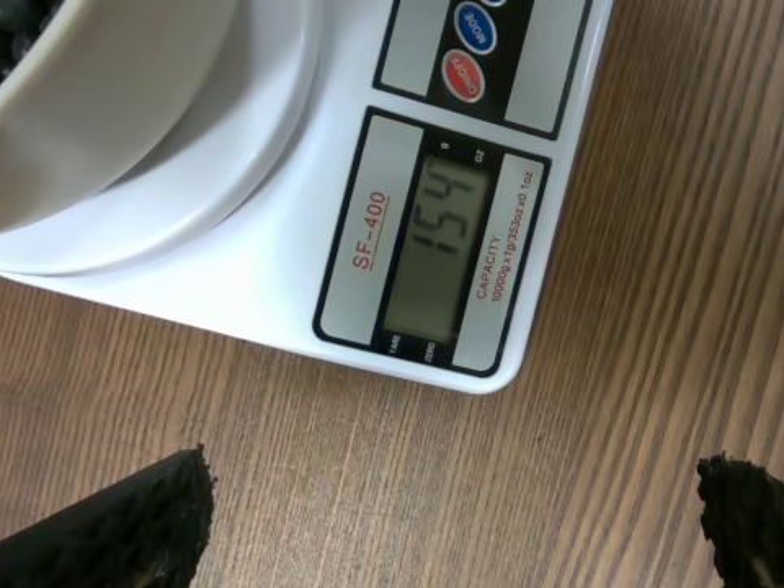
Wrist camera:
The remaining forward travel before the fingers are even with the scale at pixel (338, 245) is 7.1 cm.
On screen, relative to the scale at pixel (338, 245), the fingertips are lower.
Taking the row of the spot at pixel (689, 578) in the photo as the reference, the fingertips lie above it.
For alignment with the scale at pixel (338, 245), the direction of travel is left.
